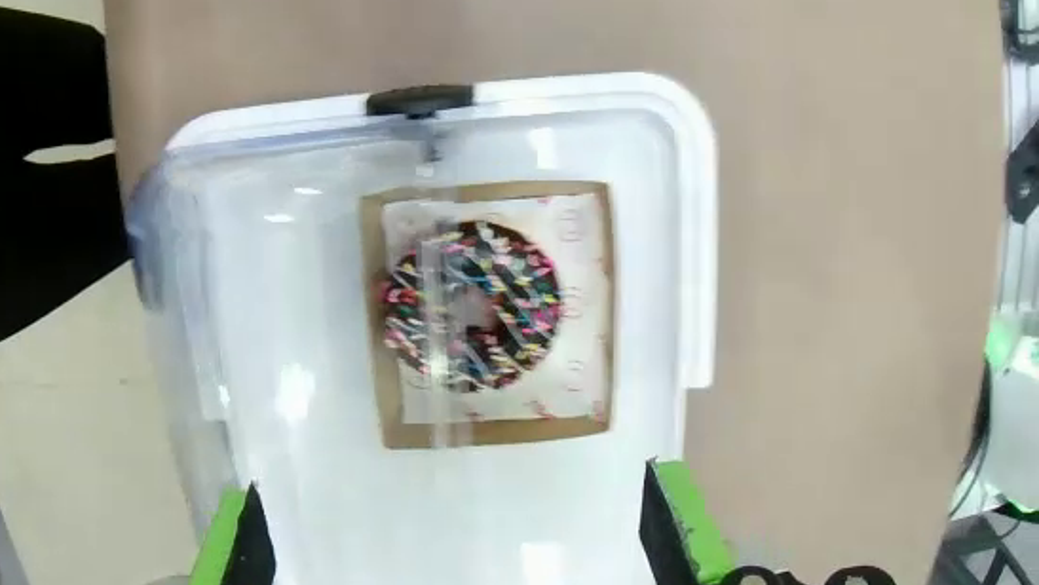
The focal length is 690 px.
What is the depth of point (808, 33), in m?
0.348
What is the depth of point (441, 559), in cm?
43.8
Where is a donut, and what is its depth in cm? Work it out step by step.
Pixel: (492, 266)
Opposite edges: (412, 367), (534, 245)
Size in pixels = sqrt((534 - 412)^2 + (367 - 245)^2) = 173 px
Real size ≈ 9.2 cm
Depth = focal length * real size / size in pixels = 690 * 9.2 / 173 = 36.7 cm
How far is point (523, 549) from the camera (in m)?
0.434
